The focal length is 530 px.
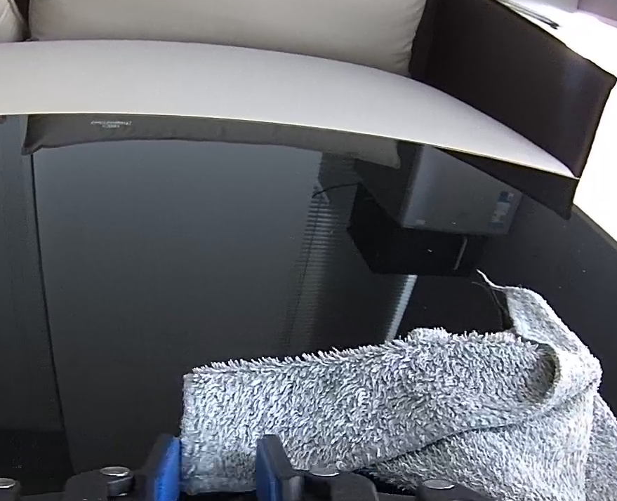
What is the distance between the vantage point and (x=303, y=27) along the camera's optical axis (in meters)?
1.125

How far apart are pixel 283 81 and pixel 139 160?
52.3cm

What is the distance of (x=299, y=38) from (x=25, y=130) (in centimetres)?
85.0

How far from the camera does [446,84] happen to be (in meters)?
1.255

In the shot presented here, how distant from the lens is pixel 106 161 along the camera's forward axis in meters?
0.381

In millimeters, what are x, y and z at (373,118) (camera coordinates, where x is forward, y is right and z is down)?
(761, 100, -198)

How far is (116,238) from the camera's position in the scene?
11.53 inches

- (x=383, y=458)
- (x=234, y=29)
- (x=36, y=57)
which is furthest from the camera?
(x=234, y=29)

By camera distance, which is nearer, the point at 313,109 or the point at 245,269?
the point at 245,269

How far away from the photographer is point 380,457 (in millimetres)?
151

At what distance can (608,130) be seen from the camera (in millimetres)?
1273

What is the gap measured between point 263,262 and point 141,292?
0.076 meters

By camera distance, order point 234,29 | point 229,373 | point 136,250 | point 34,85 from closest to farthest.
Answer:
point 229,373 → point 136,250 → point 34,85 → point 234,29

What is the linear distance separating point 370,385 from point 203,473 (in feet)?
0.212

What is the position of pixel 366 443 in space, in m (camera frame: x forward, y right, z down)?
(0.155, 0.020, 0.060)

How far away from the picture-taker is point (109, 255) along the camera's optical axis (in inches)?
10.92

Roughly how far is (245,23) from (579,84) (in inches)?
28.15

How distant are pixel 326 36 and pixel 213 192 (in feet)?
3.016

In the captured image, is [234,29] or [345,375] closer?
[345,375]

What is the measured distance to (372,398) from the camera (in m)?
0.171

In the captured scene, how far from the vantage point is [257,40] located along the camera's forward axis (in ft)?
3.672

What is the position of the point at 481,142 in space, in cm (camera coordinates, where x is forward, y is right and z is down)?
(83.3, 29.5, -18.5)
